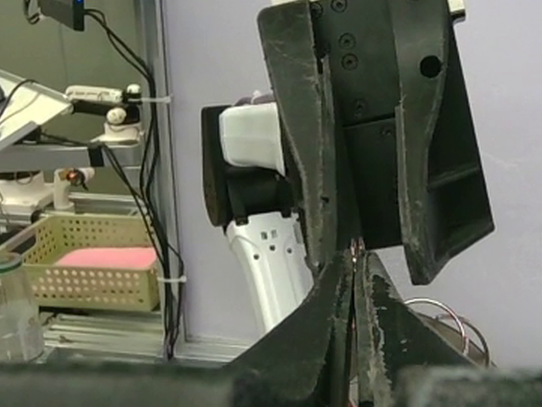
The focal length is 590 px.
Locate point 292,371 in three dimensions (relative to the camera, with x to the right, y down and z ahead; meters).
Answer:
(0.003, 0.022, 0.077)

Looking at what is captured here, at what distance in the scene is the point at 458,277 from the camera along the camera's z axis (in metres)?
0.798

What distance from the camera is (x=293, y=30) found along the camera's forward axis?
221mm

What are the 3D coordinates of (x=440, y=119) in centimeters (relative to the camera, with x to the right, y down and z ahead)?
(6.3, -3.2, 21.3)

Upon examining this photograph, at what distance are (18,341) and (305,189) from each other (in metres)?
0.759

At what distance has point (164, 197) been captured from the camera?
0.838 metres

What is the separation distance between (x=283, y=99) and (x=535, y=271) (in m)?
0.674

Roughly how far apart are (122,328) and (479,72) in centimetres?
66.2

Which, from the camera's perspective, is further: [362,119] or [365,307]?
[362,119]

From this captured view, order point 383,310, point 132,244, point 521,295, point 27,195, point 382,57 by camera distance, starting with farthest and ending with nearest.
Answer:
point 27,195 → point 132,244 → point 521,295 → point 382,57 → point 383,310

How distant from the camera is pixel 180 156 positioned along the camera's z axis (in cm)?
82.8

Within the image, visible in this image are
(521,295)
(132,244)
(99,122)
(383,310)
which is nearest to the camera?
(383,310)

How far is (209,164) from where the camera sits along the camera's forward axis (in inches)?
23.26

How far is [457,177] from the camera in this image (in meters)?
0.211

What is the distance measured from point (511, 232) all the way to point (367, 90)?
61.0 cm

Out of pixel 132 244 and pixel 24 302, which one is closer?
pixel 24 302

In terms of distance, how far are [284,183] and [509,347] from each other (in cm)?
45.6

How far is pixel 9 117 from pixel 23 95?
0.044m

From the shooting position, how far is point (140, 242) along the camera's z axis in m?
1.216

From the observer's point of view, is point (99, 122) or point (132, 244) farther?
point (99, 122)

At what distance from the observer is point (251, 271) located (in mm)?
579

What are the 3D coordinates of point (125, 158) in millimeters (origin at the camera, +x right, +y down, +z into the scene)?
(-191, -61, 820)

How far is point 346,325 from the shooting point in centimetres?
9.8
